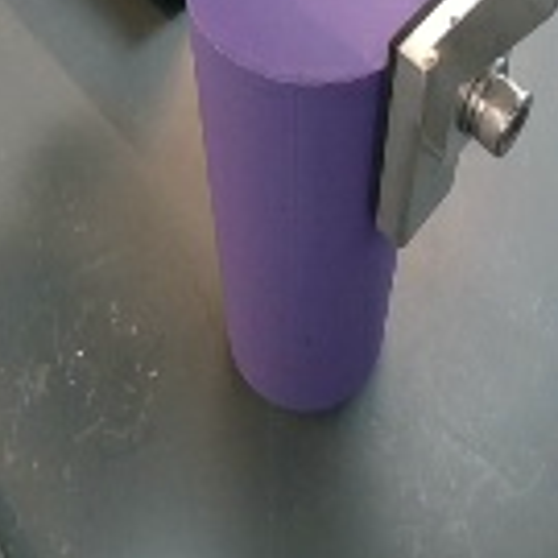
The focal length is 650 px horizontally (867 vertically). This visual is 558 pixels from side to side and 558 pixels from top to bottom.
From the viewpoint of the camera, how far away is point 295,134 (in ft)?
0.387

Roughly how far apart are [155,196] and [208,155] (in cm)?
8.8

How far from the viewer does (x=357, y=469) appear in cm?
18.4

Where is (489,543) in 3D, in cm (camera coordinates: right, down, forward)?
(5.6, 5.3, 17.4)

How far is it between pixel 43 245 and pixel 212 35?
0.128m

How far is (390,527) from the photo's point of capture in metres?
0.176

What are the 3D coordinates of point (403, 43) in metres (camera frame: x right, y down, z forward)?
(0.021, -0.030, 0.108)

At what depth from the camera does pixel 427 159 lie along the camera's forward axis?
0.121 meters

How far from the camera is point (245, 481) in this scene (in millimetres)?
183

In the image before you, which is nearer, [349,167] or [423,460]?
[349,167]

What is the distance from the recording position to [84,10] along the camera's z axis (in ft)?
0.887

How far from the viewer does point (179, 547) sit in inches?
6.94

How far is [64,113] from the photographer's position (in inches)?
9.65

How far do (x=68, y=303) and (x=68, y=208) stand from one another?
0.030 metres

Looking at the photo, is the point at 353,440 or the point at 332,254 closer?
the point at 332,254

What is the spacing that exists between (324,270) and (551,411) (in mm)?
87

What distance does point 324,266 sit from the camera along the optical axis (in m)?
0.145

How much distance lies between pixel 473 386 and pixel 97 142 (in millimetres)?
147

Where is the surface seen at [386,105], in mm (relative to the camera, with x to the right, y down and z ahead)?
(20, -24, 118)

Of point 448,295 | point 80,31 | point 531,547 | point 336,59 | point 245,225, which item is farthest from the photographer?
point 80,31

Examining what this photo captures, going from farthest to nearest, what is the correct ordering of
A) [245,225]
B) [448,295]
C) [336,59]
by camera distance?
1. [448,295]
2. [245,225]
3. [336,59]

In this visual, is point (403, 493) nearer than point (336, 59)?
No
